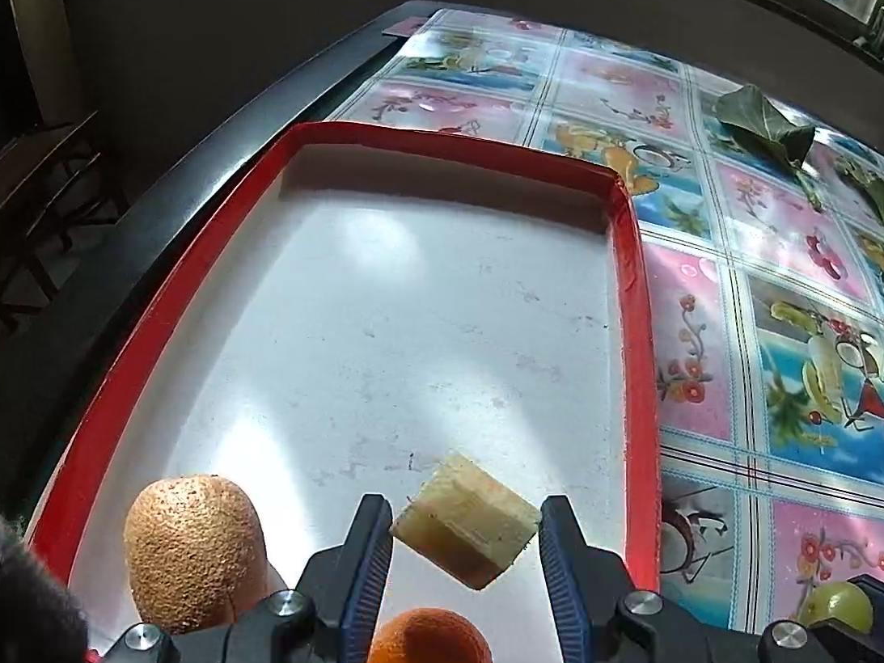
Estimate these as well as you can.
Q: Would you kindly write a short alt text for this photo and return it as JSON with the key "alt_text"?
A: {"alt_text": "A black gripper over a white tray with a red rim, on a table with a colorful patterned cover."}
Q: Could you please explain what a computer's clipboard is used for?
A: It temporarily holds copied or cut content so that it can be pasted elsewhere.
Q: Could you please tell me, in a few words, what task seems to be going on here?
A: Gripping a small pale yellowish piece
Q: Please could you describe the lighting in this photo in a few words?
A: Bright glare on tray, dark background
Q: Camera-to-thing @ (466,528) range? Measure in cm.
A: 10.7 cm
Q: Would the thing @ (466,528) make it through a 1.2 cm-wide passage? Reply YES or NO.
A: NO
